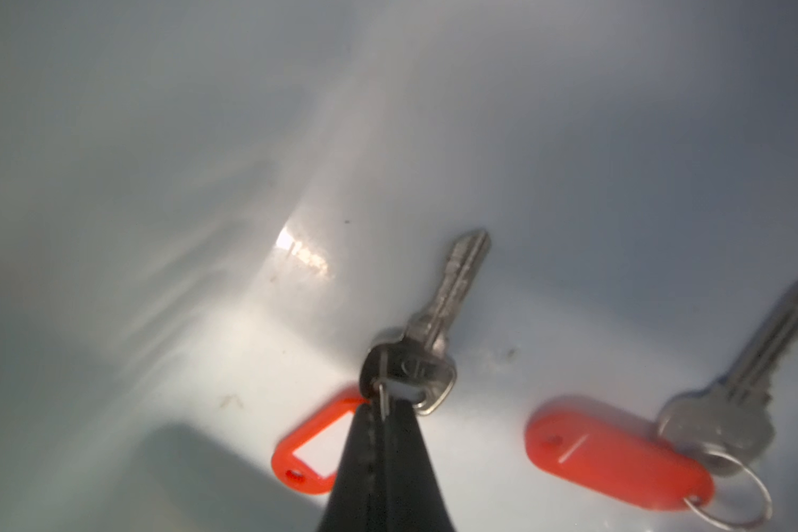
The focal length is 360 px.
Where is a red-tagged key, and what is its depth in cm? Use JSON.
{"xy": [576, 446], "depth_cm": 9.1}
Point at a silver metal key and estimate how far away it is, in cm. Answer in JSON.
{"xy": [416, 362], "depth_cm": 8.9}
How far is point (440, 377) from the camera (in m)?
0.090
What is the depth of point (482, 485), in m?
0.102
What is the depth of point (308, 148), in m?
0.078
